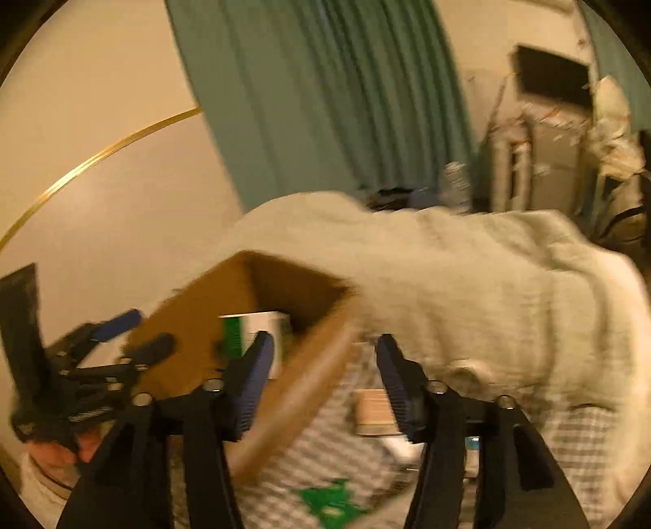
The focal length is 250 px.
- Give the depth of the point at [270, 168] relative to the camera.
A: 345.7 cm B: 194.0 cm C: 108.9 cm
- C: 108.9 cm
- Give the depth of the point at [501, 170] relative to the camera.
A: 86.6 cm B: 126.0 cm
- B: 126.0 cm
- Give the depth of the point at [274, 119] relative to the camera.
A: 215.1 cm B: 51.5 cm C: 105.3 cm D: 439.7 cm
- C: 105.3 cm
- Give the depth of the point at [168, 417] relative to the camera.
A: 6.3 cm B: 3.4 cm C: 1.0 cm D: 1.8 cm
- A: 6.3 cm
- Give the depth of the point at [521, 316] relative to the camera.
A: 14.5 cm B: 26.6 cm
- B: 26.6 cm
